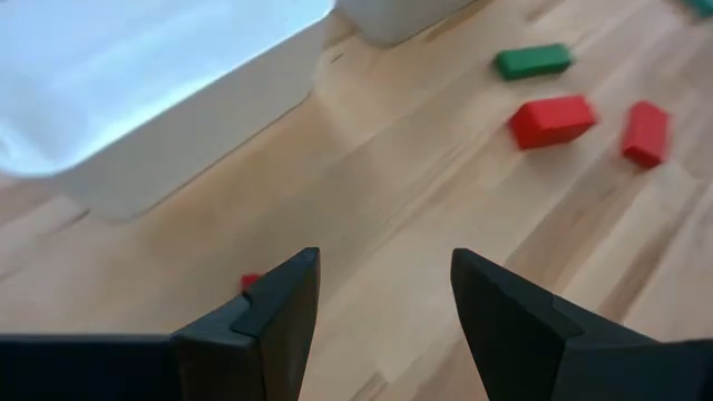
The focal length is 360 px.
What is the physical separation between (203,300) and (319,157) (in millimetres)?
120

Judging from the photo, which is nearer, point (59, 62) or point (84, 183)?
point (84, 183)

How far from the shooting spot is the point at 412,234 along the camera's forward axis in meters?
0.250

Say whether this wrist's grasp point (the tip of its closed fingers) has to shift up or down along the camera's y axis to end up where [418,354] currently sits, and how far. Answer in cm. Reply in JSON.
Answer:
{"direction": "down", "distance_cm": 7.4}

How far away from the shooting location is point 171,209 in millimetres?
229

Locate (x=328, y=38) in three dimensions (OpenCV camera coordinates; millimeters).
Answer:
(-26, -141, 306)

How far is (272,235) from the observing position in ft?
0.766

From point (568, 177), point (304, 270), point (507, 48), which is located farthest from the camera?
point (507, 48)

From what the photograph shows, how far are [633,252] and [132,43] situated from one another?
41.3cm

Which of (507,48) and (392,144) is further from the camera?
(507,48)

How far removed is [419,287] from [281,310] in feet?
0.598

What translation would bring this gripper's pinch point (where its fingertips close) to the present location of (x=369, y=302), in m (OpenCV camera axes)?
(-0.003, 0.043, 0.119)

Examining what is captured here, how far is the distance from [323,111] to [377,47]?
0.283 ft

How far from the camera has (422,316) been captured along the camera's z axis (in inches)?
9.08

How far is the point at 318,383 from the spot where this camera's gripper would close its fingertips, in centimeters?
13.3

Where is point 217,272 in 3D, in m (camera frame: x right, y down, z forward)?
(-0.086, 0.042, 0.220)

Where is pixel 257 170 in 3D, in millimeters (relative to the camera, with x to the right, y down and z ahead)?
(-69, -23, 248)

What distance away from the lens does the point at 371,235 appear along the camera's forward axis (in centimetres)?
24.5

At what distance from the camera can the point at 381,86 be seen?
0.962 ft

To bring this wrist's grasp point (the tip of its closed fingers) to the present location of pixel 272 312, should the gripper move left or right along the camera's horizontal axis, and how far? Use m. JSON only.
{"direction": "left", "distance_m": 0.026}

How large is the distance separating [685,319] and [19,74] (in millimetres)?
491

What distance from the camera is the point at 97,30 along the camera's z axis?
0.250 m

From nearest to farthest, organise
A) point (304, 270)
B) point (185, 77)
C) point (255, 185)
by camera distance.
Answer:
1. point (304, 270)
2. point (255, 185)
3. point (185, 77)

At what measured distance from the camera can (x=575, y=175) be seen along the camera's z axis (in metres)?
0.294

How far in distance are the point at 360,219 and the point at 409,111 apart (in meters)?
0.102

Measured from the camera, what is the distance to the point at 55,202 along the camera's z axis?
21.9 cm

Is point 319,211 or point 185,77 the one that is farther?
point 185,77
